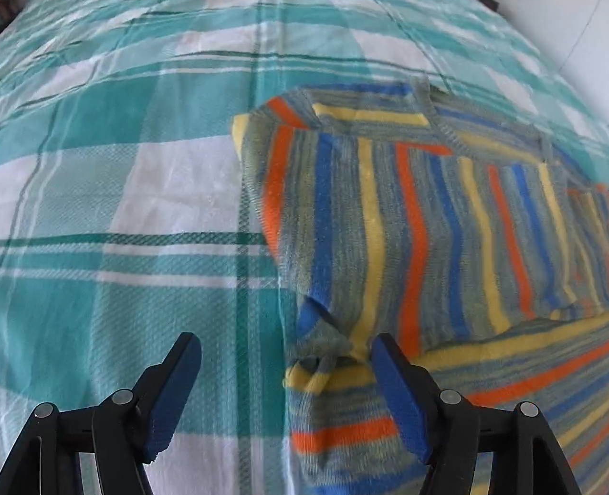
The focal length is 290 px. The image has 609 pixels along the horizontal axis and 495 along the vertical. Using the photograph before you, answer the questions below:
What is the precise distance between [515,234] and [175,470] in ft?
0.791

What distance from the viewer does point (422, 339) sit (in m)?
0.128

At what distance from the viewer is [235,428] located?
10.9cm

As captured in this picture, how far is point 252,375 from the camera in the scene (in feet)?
0.395

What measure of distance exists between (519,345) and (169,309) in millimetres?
194

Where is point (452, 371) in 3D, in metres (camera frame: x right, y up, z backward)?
(0.074, -0.060, -0.124)

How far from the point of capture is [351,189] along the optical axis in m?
0.160

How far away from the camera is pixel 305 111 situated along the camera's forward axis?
0.604ft

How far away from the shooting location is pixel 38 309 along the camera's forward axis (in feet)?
0.368

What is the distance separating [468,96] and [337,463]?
0.305 meters

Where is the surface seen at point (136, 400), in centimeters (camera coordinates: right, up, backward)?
(-4.7, -4.3, -6.5)

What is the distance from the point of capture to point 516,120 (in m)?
0.230

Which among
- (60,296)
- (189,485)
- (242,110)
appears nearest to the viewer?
(189,485)

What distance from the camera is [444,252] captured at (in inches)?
5.84

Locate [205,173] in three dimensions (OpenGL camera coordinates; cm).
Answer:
(-5.8, 4.4, -16.3)

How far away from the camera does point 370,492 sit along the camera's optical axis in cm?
9.3

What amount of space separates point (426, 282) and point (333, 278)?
0.052 metres

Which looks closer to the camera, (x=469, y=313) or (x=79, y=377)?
(x=79, y=377)

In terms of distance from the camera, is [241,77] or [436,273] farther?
[241,77]

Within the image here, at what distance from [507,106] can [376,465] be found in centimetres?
34.1

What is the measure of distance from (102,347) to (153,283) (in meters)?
0.043

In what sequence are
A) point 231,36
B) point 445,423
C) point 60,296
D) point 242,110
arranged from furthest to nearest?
point 231,36
point 242,110
point 60,296
point 445,423

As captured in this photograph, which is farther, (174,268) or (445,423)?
(174,268)
